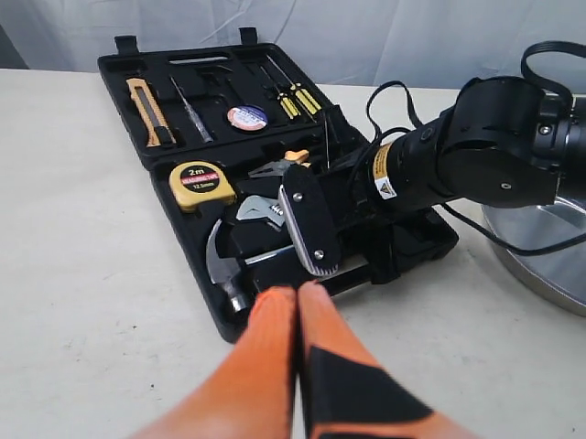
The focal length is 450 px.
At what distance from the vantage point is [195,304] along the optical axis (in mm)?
394

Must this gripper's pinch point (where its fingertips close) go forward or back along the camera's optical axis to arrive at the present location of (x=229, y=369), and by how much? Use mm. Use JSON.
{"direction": "back", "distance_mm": 42}

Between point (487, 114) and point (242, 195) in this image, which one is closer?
point (487, 114)

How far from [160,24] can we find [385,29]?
34.3 cm

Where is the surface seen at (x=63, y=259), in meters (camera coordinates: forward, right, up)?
(0.406, -0.204, -0.054)

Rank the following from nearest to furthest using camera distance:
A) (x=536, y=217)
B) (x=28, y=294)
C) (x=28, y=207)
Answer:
1. (x=28, y=294)
2. (x=28, y=207)
3. (x=536, y=217)

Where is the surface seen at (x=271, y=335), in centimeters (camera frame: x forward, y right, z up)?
(8.9, -0.4, -2.7)

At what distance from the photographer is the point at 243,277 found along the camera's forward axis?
0.38 meters

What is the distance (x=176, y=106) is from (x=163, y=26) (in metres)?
0.17

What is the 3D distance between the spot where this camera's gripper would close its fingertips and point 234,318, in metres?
0.25

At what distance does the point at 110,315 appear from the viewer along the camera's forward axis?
0.38 metres

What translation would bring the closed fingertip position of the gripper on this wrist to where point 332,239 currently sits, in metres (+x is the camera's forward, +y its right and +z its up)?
(0.195, 0.027, 0.004)

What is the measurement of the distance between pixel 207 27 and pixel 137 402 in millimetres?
523

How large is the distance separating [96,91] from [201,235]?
30.0 centimetres

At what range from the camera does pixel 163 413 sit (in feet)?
1.08

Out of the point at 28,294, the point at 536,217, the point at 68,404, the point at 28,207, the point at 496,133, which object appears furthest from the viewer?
the point at 536,217

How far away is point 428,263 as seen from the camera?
470 mm

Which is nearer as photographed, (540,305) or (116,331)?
(116,331)

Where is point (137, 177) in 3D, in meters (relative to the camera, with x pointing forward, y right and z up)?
(0.492, -0.168, 0.023)

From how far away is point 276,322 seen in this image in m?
0.09

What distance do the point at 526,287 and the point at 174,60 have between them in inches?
20.39

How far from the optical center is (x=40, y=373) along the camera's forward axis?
0.34m

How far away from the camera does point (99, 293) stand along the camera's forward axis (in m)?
0.39

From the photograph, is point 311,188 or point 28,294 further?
point 28,294

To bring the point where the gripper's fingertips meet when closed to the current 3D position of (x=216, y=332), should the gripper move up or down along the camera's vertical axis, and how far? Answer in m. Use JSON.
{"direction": "down", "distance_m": 0.080}

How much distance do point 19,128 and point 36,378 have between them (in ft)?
1.00

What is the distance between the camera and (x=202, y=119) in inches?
21.42
